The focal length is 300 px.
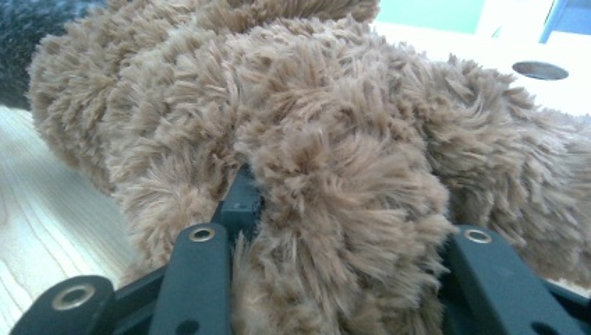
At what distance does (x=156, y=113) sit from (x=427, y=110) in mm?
93

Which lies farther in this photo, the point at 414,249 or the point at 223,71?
the point at 223,71

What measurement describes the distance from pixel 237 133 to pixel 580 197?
0.09m

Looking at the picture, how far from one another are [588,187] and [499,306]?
0.173ft

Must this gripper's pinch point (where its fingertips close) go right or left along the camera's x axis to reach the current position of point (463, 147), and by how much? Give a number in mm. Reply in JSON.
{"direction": "right", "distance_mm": 36}

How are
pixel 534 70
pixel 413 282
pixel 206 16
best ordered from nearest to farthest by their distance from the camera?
1. pixel 413 282
2. pixel 206 16
3. pixel 534 70

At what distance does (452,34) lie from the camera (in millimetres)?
415

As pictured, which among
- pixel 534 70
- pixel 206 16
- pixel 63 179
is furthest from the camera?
pixel 534 70

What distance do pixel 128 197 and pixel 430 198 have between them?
9.7 cm

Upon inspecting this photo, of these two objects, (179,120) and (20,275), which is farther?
(20,275)

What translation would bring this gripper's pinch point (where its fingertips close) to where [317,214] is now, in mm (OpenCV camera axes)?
(-4, 5, -39)

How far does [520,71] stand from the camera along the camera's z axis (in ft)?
1.04

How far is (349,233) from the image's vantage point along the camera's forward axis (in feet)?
0.23

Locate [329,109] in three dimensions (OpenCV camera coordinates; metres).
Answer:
(0.009, -0.015, 0.081)

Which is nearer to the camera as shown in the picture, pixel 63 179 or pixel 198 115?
pixel 198 115

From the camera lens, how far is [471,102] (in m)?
0.08

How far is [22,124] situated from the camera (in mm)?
293

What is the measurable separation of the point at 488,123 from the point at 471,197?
2.1 centimetres

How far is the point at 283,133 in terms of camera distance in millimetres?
82

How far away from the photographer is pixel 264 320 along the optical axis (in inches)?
2.56

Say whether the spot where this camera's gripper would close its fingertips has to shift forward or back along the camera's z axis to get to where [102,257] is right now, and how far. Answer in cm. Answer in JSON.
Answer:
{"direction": "forward", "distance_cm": 5.9}

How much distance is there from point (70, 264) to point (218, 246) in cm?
15.4

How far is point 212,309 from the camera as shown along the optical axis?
5.1 cm

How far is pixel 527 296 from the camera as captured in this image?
0.173 ft

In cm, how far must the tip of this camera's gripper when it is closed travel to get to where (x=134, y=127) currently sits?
7.6

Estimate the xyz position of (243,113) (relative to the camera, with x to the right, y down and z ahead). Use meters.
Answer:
(-0.015, -0.016, 0.091)

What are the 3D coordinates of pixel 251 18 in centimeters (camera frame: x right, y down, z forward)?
(-1.9, -6.6, 13.5)
